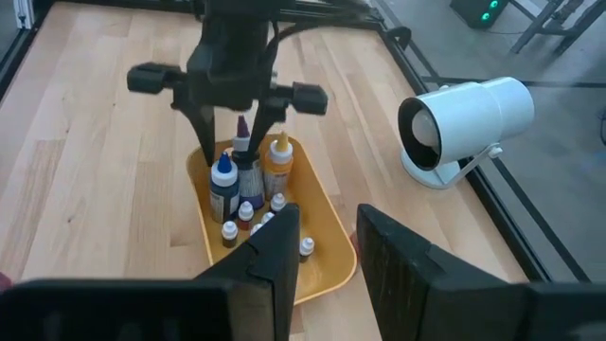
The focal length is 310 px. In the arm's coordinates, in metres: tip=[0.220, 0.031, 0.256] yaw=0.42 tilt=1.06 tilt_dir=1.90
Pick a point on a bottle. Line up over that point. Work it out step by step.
Bottle: pixel (223, 170)
Where the gripper would land: below the picture
Offset right in the picture ≈ -0.068 m
Offset up in the picture ≈ 0.155 m
Picture right, in the arm's axes = (cos(yaw), sin(yaw)) = (cos(0.42), sin(0.42)) = (0.913, 0.408)
Picture up, in the arm's axes = (-sin(yaw), cos(yaw)) = (-0.408, 0.913)
Move = offset right * picture right + offset up * picture up = -0.068 * (0.913, 0.408) + 0.155 * (-0.408, 0.913) = (-0.125, 0.114) m
Target = tip + move = (0.220, 0.031) + (-0.125, 0.114) = (0.095, 0.145) m
Length of the move = sqrt((-0.125)^2 + 0.114^2) = 0.169 m
Lined up before moving (within 0.02 m)? 0.169 >= 0.02, so no
